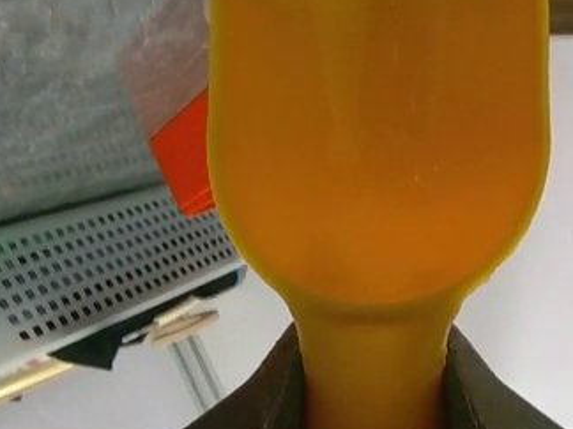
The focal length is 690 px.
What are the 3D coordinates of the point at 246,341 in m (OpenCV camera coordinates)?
(-0.048, 0.159, 0.874)

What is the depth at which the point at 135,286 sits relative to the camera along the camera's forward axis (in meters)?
0.585

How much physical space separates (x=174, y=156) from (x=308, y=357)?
39.0cm

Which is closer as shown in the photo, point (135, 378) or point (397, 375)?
point (397, 375)

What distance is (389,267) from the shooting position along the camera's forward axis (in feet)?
0.341

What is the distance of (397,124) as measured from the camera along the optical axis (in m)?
0.103

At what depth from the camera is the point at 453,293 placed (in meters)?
0.105

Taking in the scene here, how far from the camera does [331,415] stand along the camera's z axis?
0.356 feet

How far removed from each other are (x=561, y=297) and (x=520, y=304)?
0.137ft

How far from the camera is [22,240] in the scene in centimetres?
55.8

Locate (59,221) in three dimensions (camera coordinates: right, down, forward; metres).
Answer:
(-0.181, 0.006, 0.588)

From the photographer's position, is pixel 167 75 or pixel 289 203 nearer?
pixel 289 203

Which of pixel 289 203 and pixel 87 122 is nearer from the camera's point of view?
pixel 289 203

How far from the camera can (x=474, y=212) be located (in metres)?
0.104

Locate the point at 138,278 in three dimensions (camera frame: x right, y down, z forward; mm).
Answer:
(-120, 53, 594)

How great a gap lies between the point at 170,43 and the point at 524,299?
1.493 ft

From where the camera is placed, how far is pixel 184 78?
400mm

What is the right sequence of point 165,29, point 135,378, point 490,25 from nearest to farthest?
1. point 490,25
2. point 165,29
3. point 135,378

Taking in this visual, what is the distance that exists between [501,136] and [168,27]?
0.775 ft

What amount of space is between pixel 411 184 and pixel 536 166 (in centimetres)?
2.0

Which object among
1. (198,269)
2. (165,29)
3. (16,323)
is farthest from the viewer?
(198,269)

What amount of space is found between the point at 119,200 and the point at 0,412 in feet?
0.899

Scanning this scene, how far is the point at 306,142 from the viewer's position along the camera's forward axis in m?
0.105
